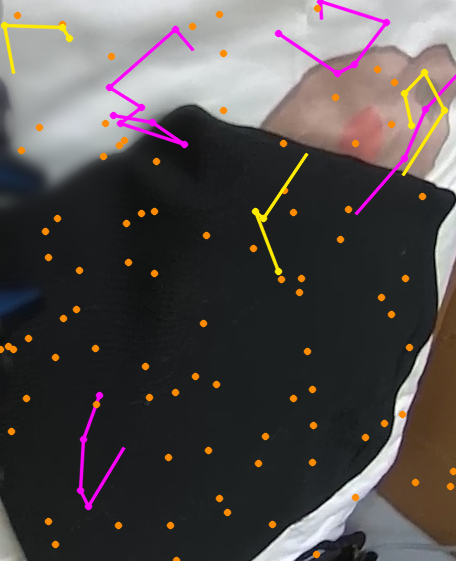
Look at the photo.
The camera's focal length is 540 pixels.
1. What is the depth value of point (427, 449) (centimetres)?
approximately 58.9 cm
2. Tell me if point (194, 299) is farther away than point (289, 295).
no
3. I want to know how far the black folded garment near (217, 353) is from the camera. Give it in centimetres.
approximately 22.2 cm
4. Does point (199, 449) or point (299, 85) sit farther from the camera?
point (199, 449)
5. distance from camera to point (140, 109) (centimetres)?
approximately 16.7 cm
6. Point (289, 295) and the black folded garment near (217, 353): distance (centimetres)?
approximately 4.1 cm
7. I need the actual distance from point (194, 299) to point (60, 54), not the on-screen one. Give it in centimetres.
approximately 10.1 cm
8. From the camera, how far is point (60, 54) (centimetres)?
approximately 13.7 cm
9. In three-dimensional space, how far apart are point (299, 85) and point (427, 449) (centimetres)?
approximately 52.2 cm
